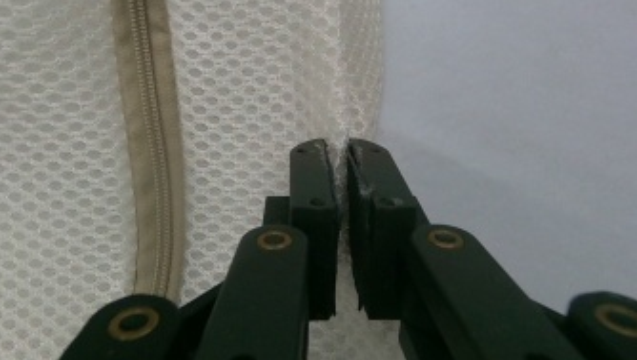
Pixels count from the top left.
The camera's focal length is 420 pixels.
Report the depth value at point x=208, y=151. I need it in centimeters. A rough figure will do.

~11 cm

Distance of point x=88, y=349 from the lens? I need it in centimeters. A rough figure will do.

~5 cm

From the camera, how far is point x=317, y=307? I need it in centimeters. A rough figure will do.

~8 cm

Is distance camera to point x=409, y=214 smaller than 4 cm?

nope

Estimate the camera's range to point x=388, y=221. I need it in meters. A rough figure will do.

~0.08 m

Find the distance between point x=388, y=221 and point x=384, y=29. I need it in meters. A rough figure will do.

~0.07 m

